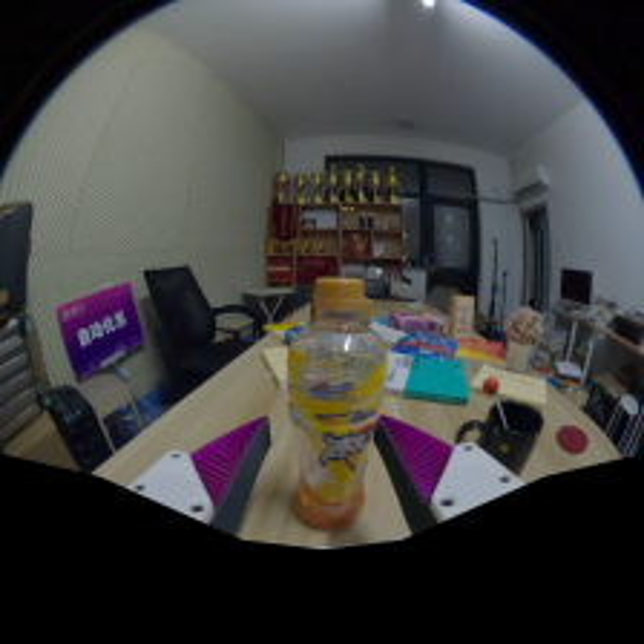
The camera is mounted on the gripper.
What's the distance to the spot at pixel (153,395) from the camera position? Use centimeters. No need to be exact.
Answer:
128 centimeters
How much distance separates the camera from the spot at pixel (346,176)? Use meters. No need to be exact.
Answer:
2.72 meters
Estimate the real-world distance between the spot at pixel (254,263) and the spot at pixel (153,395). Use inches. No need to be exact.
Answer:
69 inches
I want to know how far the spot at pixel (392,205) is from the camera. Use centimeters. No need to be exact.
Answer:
269 centimeters
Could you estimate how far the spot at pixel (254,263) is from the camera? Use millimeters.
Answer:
2608 millimeters
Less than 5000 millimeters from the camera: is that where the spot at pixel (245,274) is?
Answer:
yes
